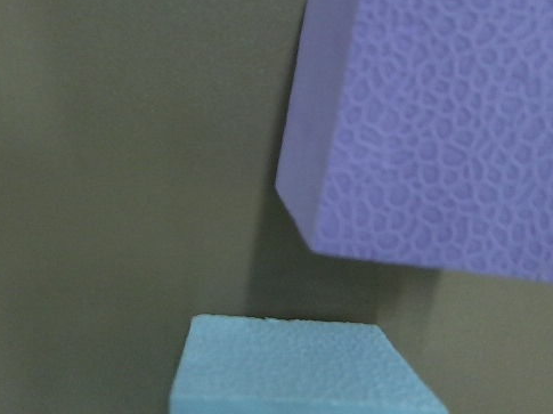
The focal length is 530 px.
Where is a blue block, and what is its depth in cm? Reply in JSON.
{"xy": [251, 374], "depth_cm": 12.7}
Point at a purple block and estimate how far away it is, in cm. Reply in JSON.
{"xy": [446, 135], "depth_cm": 10.1}
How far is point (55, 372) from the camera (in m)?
0.170
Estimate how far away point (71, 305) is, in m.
0.166
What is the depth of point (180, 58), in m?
0.154
